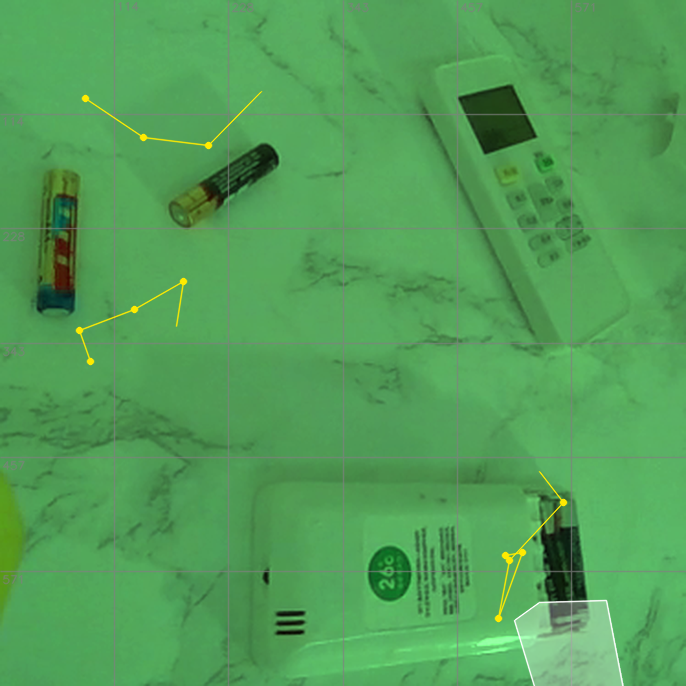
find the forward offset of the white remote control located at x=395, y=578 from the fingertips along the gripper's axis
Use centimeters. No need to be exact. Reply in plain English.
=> Along where the gripper points, the separation between its tips and the white remote control located at x=395, y=578 is 8 cm.
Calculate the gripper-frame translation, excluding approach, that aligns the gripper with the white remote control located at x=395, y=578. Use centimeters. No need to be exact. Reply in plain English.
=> Lining the jaws up with the white remote control located at x=395, y=578 requires a translation of 0 cm to the right and 11 cm down.
